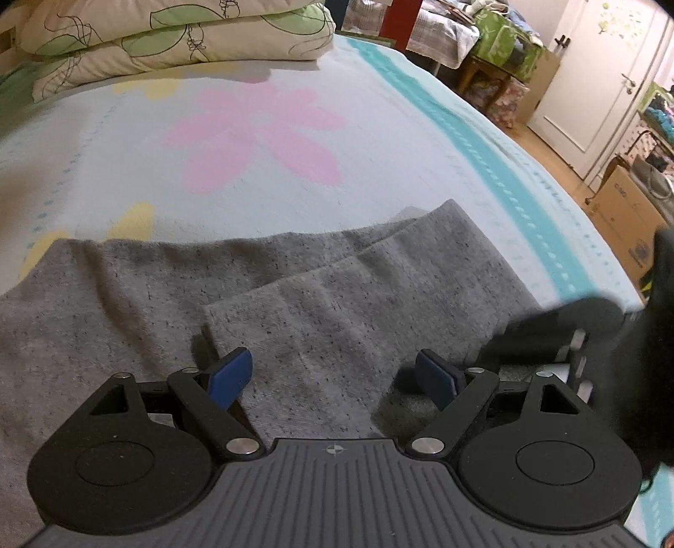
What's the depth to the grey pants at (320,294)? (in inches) That's 7.4 in.
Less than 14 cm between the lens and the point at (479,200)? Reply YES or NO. NO
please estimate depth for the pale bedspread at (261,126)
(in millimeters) 334 mm or so.
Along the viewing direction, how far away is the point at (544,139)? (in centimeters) That's 195.5 cm.
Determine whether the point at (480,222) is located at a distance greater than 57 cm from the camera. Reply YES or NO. NO
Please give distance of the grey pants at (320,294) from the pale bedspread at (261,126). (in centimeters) I get 24.9 cm.
